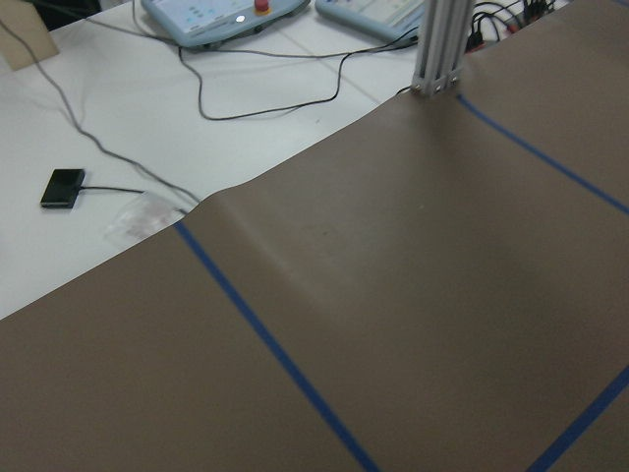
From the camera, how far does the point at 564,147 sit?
0.563 meters

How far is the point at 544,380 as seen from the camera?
0.400 m

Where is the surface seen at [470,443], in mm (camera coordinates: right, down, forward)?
(127, 168, 372)

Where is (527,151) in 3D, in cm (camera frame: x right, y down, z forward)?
(26.1, -10.5, 55.9)

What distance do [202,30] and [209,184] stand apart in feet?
1.192

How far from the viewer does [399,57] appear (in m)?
0.749

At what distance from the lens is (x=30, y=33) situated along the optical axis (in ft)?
2.436

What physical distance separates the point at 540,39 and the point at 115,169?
2.144 ft

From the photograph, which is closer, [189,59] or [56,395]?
[56,395]

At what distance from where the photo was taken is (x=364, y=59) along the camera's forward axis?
0.761 m

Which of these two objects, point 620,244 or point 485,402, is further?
point 620,244

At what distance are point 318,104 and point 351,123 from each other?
123mm

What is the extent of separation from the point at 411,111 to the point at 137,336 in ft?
1.417

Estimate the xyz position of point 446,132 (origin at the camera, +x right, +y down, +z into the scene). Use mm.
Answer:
(168, -135, 581)

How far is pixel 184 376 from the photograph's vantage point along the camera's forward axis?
1.344 ft

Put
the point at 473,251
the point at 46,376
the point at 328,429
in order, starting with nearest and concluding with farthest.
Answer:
the point at 328,429, the point at 46,376, the point at 473,251

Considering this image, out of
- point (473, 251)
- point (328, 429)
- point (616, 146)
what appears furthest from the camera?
point (616, 146)

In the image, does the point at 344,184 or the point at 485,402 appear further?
the point at 344,184

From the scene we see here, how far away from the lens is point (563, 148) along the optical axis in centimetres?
56.2

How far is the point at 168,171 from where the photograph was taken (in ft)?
1.980

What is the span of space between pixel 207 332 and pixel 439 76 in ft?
1.434

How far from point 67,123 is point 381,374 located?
0.592 meters

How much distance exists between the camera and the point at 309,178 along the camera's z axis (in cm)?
54.2
